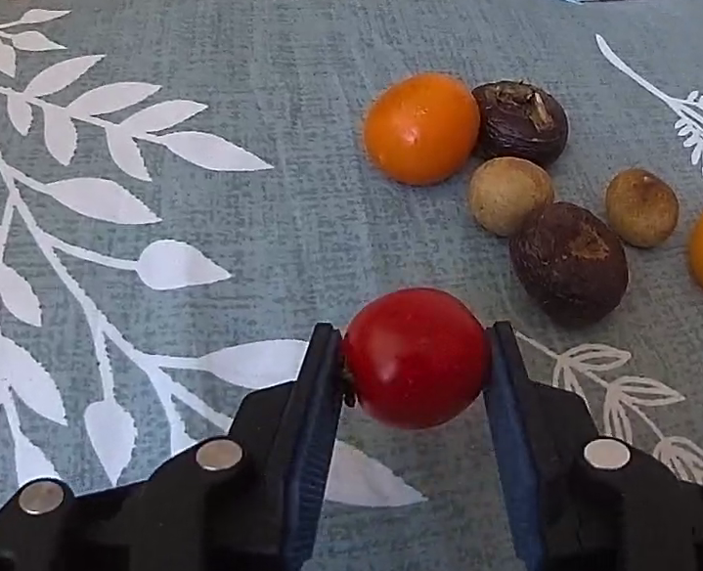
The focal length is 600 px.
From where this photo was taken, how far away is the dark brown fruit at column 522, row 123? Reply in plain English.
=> The estimated depth of the dark brown fruit at column 522, row 123 from the camera is 8.0 inches.
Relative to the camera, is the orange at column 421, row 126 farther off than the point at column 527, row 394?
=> yep
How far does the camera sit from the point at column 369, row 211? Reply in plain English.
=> Relative to the camera, the point at column 369, row 211 sits at a depth of 7.7 inches.
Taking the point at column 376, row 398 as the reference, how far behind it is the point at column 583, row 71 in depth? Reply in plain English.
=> The range offset of the point at column 583, row 71 beyond the point at column 376, row 398 is 5.7 inches.
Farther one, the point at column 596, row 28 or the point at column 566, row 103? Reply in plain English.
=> Of the two, the point at column 596, row 28 and the point at column 566, row 103, the farther is the point at column 596, row 28.
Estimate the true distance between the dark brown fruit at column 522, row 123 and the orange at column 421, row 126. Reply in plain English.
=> The real-world distance between the dark brown fruit at column 522, row 123 and the orange at column 421, row 126 is approximately 1.6 inches.
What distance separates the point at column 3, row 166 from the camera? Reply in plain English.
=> The camera is separated from the point at column 3, row 166 by 7.5 inches.
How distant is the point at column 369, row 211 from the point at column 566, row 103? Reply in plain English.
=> The Euclidean distance from the point at column 566, row 103 to the point at column 369, row 211 measures 4.5 inches.
